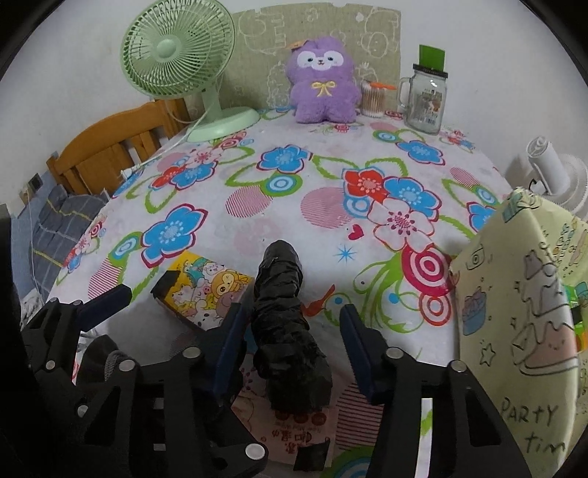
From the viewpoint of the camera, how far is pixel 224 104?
1.612 ft

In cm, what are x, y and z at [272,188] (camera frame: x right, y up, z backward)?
(-2.2, 7.3, -25.4)

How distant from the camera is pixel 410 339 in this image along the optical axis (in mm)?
134

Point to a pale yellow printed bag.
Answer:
[525, 305]

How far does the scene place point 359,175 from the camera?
25.7 cm

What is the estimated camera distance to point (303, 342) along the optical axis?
3.95 inches

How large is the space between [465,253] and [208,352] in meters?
0.17

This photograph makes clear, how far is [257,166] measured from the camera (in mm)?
293

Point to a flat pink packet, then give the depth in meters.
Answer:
(294, 430), 0.100 meters

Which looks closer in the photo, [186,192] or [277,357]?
[277,357]

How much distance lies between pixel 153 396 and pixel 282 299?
80 mm

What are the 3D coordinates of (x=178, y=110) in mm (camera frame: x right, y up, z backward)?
(-307, 380, -465)

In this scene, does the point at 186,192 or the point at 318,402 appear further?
the point at 186,192

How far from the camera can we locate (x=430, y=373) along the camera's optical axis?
0.06 m

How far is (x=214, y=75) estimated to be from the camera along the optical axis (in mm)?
288

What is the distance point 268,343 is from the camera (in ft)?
0.34

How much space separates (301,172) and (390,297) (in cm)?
18.7

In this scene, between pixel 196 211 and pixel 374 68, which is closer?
pixel 196 211

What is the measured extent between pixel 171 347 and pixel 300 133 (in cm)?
36.7
